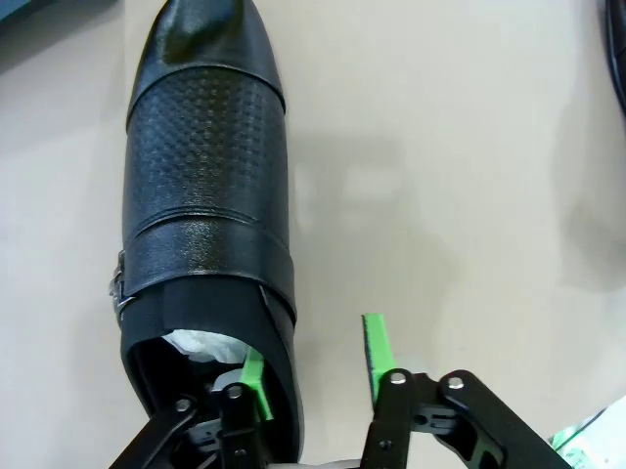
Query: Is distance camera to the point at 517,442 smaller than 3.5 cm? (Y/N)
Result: N
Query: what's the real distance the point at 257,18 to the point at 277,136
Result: 7.1 cm
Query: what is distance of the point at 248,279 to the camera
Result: 12.2 cm
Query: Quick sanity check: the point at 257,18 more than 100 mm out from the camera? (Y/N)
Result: Y
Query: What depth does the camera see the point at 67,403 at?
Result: 21.5 cm
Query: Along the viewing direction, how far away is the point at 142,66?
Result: 15.1 cm
